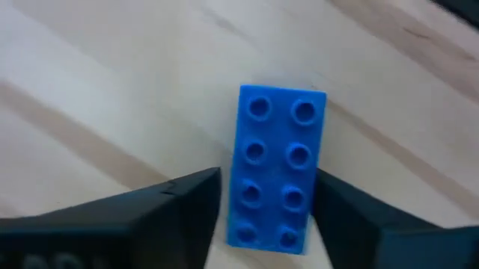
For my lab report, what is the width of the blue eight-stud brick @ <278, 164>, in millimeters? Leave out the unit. 30
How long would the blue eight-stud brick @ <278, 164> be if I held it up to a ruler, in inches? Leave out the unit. 2.4
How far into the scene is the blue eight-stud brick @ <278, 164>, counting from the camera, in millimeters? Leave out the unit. 87
